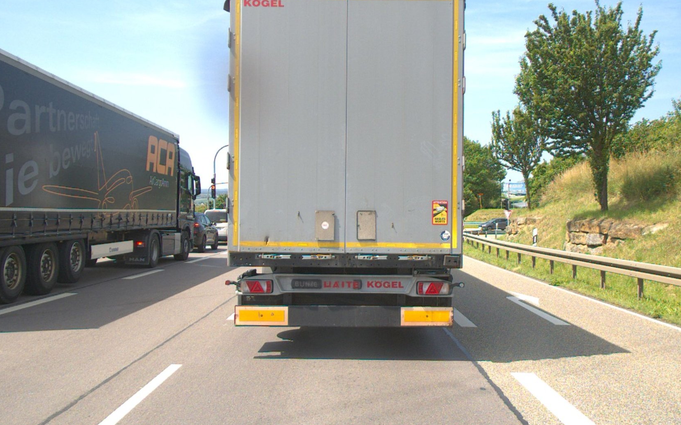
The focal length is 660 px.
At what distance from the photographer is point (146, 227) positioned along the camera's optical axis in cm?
1843

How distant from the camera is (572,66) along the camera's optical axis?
72.7ft

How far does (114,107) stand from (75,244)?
11.7ft

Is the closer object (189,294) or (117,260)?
(189,294)

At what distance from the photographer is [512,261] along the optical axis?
24.2 meters

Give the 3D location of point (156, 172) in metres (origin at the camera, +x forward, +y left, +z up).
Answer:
(19.26, 5.31, 1.09)

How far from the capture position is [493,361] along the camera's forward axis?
7284mm

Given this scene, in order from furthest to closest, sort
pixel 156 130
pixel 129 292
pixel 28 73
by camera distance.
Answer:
1. pixel 156 130
2. pixel 129 292
3. pixel 28 73

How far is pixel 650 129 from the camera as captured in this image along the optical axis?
30.8 m

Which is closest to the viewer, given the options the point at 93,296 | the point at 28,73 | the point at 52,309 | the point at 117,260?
the point at 52,309

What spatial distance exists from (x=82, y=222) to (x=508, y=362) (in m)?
9.92

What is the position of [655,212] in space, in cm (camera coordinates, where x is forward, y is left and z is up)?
(2089, -1001, 0)

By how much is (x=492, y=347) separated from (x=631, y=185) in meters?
19.2

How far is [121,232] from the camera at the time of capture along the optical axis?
1784cm

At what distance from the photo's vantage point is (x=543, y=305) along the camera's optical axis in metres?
12.1

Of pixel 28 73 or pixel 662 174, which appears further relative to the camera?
pixel 662 174

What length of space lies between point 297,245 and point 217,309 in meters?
4.40

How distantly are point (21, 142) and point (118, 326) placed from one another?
4.31m

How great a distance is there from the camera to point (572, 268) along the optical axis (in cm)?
2068

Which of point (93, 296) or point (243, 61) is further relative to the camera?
point (93, 296)

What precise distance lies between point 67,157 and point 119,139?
9.67ft

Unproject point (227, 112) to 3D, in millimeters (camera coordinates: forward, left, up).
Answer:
(7040, 1187, 1007)

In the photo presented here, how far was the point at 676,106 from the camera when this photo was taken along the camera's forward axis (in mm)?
28865
